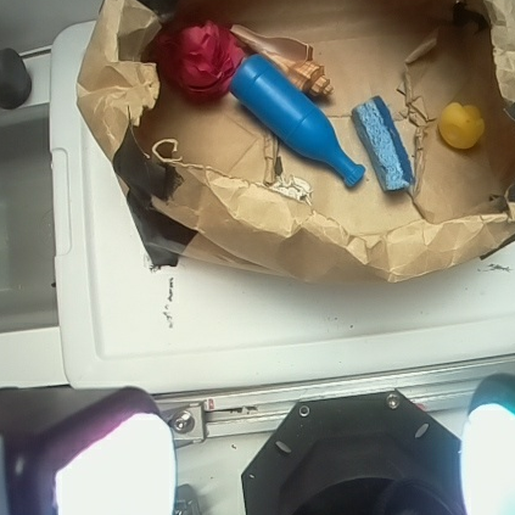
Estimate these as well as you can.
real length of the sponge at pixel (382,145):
6.7 centimetres.
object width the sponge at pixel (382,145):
2.4 centimetres.
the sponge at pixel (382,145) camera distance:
27.3 centimetres.
